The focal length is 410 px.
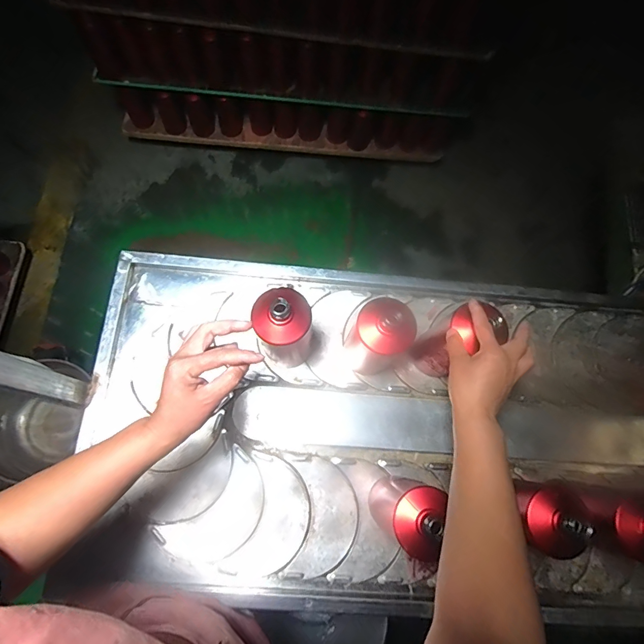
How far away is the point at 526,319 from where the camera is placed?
28.97 inches

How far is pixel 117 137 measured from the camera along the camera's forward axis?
1440 mm

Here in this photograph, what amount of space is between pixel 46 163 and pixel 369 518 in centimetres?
152.9

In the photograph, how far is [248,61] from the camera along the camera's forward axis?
46.49 inches

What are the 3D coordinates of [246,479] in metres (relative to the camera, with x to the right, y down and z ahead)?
(-0.118, 0.247, 0.636)

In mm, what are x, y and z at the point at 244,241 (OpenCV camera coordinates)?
(-298, -308, 1552)

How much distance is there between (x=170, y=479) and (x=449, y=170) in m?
1.383

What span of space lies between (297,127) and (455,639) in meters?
1.486

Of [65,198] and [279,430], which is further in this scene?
[65,198]

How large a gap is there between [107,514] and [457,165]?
58.25 inches

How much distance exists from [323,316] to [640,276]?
2.047 ft

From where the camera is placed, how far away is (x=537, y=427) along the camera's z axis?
667 millimetres

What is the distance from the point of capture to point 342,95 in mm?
1254

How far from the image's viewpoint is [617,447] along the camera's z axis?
0.680 meters

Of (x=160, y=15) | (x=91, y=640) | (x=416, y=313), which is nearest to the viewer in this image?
(x=91, y=640)

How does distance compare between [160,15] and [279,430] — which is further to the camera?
[160,15]

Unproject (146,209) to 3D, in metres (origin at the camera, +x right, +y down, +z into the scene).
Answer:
(-0.636, -0.407, 1.468)

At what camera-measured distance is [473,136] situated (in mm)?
1439

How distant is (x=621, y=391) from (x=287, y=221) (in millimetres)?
1197

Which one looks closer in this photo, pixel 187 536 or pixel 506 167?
pixel 187 536

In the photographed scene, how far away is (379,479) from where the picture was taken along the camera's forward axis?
2.129ft

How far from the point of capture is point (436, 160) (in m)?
1.500

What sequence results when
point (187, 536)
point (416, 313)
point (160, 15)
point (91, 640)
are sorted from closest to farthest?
point (91, 640), point (187, 536), point (416, 313), point (160, 15)
